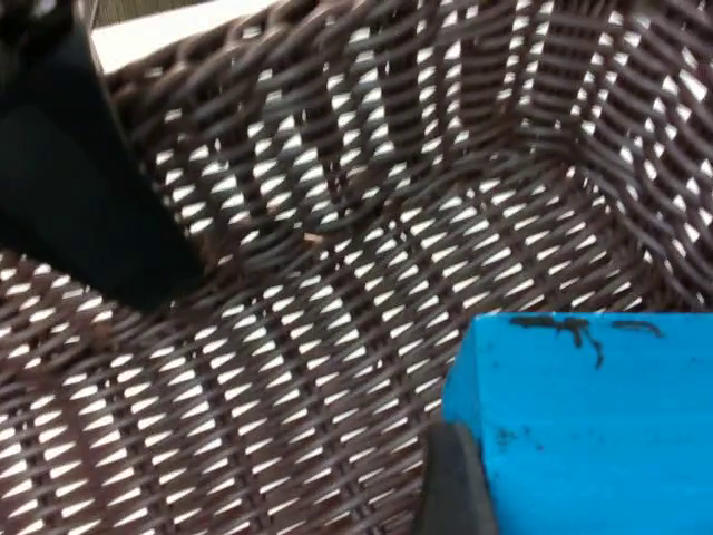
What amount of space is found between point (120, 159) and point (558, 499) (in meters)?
0.107

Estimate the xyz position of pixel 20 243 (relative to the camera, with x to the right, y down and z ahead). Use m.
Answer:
(-0.072, -0.009, 0.148)

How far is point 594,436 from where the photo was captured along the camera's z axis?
0.097 meters

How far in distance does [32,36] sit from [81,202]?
34 mm

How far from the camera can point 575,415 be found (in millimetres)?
99

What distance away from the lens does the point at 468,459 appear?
9.9 centimetres

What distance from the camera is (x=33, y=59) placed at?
0.418 ft

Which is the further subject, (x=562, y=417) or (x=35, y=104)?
(x=35, y=104)

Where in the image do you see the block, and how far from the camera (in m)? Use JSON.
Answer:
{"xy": [578, 422], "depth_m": 0.098}

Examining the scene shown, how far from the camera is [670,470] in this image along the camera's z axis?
0.094 m

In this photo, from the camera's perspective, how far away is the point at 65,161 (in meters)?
0.138

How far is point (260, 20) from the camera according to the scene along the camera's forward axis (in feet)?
0.541

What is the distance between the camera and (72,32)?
12.9 centimetres

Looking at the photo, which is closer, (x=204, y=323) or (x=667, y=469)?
(x=667, y=469)

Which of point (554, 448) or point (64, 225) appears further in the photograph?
point (64, 225)

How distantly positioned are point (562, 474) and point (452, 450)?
16 mm

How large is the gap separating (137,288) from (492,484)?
108 millimetres

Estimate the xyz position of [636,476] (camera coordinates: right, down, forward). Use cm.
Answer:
(3.8, 2.6, 9.4)
